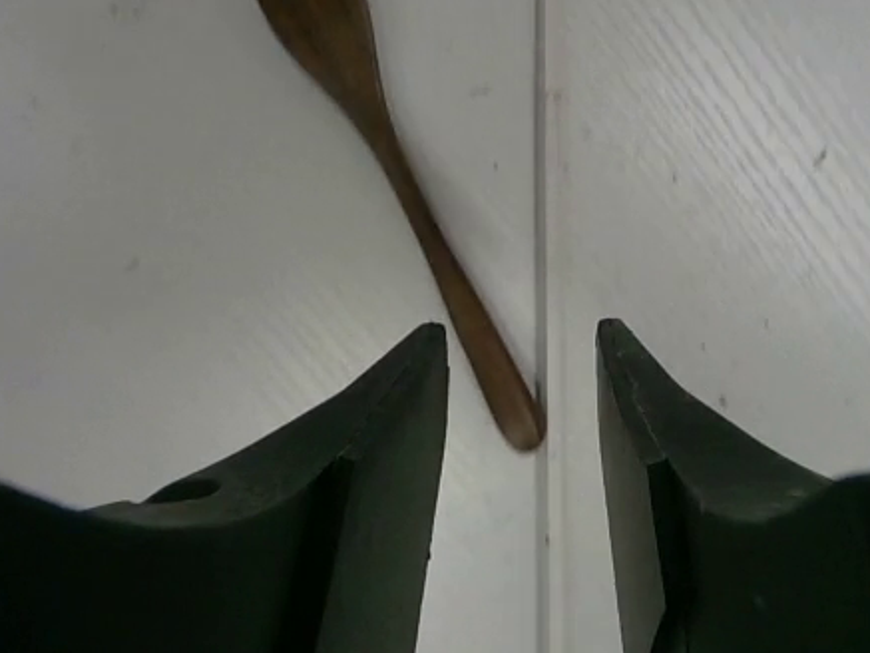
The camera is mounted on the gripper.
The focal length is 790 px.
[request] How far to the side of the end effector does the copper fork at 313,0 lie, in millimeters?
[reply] left 50 millimeters
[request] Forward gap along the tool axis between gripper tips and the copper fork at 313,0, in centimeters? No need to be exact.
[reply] 8 centimeters
